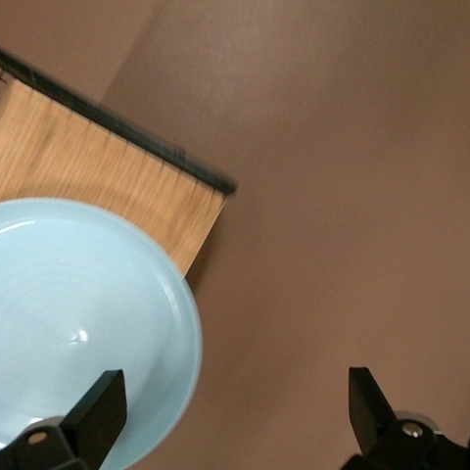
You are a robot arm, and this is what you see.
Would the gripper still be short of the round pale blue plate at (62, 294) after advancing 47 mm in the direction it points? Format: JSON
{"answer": true}

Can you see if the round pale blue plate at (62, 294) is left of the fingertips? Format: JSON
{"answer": true}

